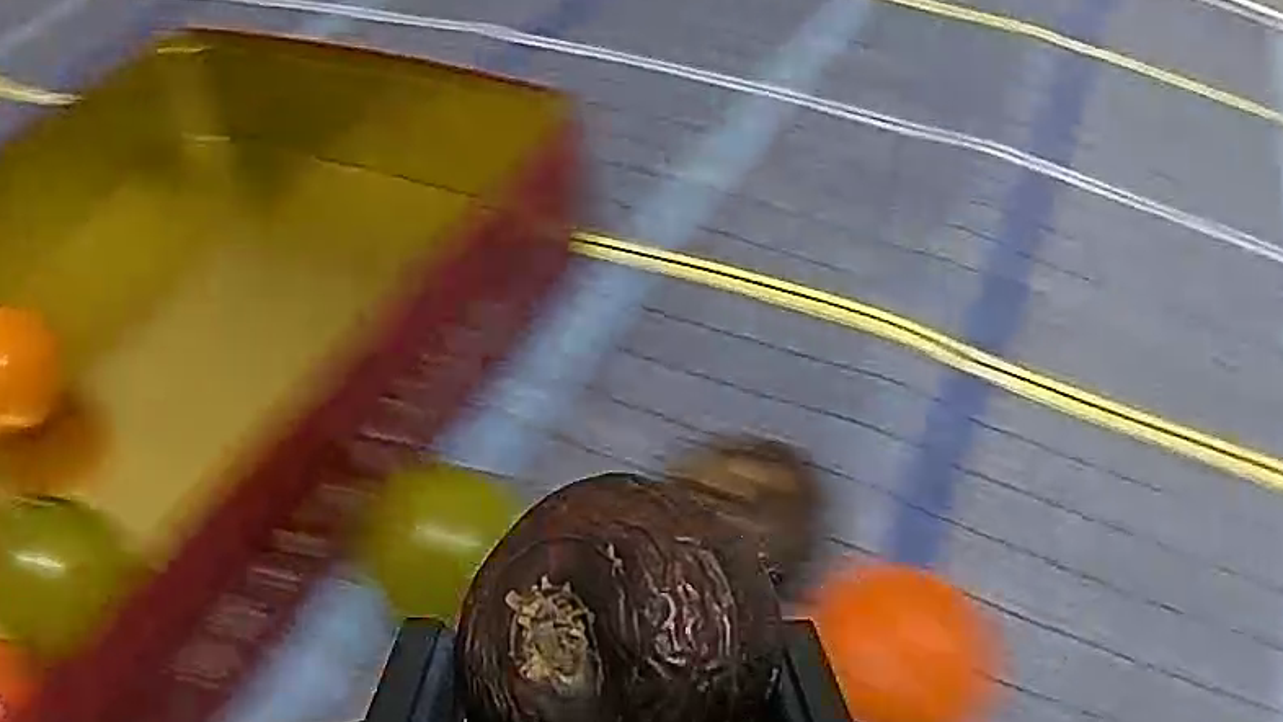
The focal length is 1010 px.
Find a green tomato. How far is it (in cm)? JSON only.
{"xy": [54, 567], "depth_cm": 19.1}
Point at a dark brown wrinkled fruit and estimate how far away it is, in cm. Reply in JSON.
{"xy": [616, 626], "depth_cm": 10.1}
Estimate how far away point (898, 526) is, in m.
0.22
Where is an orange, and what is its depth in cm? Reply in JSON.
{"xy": [916, 655], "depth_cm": 17.0}
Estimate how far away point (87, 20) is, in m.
0.47
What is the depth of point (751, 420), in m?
0.25
